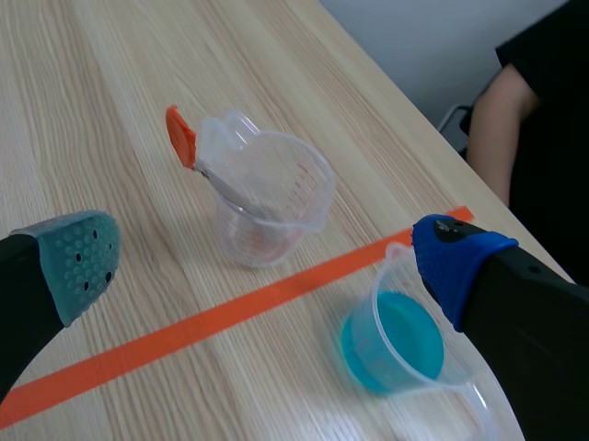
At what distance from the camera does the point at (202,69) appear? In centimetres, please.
44.7
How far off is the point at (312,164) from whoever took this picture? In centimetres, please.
29.8
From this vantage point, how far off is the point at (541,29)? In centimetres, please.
56.4
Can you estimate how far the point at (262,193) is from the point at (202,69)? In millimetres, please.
213
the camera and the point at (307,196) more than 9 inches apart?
yep
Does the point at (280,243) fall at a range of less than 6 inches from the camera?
nope
